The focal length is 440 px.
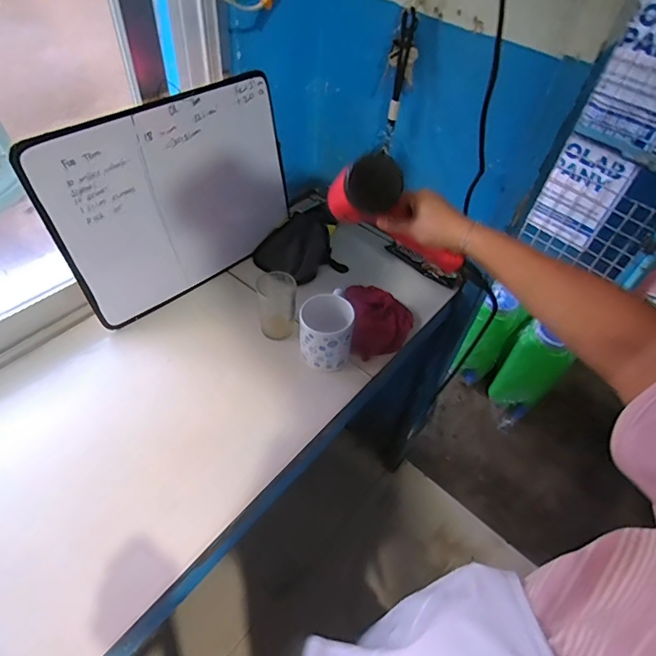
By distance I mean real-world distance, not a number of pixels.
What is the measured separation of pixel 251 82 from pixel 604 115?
115.7 cm

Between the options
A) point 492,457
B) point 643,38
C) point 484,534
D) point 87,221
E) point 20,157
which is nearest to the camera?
point 20,157

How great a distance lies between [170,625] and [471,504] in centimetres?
98.7

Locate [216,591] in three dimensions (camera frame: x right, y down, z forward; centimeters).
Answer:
(-30.7, 72.6, 120.7)

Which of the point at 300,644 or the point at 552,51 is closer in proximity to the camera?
the point at 552,51

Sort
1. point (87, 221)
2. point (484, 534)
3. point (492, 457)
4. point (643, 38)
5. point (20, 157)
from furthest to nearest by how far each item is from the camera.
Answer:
point (492, 457)
point (484, 534)
point (643, 38)
point (87, 221)
point (20, 157)

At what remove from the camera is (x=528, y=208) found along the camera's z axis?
0.674 m

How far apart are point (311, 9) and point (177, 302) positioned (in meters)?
0.538

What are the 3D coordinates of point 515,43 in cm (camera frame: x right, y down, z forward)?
(24.9, -37.8, 58.2)

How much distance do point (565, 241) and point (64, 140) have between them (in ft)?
5.218

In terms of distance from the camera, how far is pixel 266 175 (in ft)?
2.596

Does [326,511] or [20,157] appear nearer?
[20,157]

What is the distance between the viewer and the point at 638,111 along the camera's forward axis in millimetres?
1254

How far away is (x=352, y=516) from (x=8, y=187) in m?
1.345

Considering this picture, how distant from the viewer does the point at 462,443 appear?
1628mm

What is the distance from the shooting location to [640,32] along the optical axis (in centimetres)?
115.8

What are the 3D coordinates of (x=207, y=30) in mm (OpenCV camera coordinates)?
(-179, -441, 648)

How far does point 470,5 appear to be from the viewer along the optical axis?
588 millimetres

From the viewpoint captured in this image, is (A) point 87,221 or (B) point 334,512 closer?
(A) point 87,221

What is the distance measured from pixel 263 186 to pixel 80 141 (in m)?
0.310

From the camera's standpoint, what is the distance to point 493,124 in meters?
0.657

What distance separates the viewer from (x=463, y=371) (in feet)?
5.779

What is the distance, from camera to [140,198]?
2.115ft
